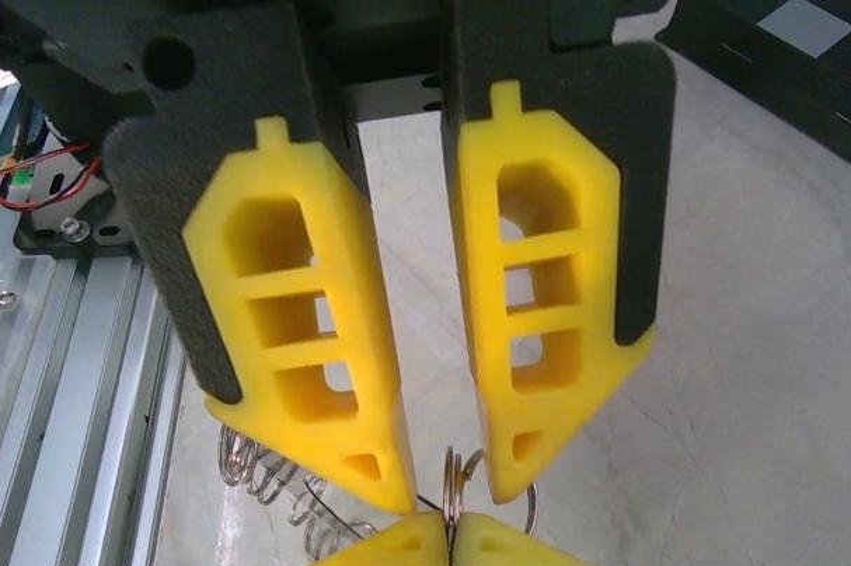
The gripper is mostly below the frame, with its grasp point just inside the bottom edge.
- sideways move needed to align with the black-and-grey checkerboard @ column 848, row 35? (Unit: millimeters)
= 231 right
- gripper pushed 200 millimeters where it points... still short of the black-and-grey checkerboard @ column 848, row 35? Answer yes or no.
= yes
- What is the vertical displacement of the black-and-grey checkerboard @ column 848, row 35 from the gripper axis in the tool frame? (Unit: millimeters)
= 90 up
